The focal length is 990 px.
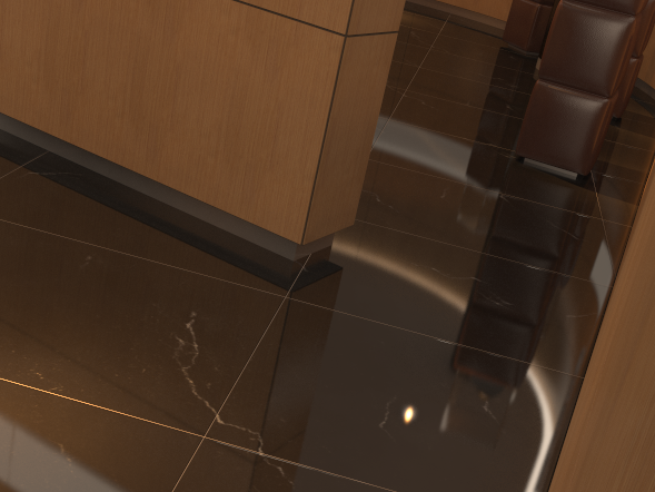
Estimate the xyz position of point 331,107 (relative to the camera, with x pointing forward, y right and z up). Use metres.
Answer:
(3.66, 0.02, 0.51)

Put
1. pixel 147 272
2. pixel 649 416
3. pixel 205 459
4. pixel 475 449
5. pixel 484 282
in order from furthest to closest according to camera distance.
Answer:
pixel 484 282, pixel 147 272, pixel 475 449, pixel 205 459, pixel 649 416

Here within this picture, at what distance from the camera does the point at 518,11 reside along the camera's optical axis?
10105 mm

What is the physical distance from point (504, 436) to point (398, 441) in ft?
1.21

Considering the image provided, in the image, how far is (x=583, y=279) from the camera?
444 centimetres

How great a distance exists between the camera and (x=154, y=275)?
3.58m

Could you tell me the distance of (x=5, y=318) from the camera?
10.1 ft

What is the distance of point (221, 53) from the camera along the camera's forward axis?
152 inches

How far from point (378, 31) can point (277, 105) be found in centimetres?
47

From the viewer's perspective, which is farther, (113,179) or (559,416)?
(113,179)

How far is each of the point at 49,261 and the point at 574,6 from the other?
3.59 metres

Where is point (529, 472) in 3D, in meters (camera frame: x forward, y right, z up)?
(2.89, 0.59, -0.66)

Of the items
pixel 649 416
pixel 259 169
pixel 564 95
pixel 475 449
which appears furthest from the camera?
pixel 564 95

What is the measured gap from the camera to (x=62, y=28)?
4.26 m

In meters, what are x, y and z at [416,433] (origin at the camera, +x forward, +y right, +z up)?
(2.96, 0.27, -0.56)

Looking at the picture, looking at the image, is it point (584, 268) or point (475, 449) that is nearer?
point (475, 449)

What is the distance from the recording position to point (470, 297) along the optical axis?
3.99 meters

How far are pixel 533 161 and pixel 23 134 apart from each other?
310cm

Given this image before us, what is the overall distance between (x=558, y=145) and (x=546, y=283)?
1.89 meters

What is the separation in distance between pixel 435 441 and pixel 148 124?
1939mm

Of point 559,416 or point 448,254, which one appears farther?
point 448,254

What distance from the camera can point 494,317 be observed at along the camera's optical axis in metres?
3.86

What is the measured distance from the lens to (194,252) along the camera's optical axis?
3846mm
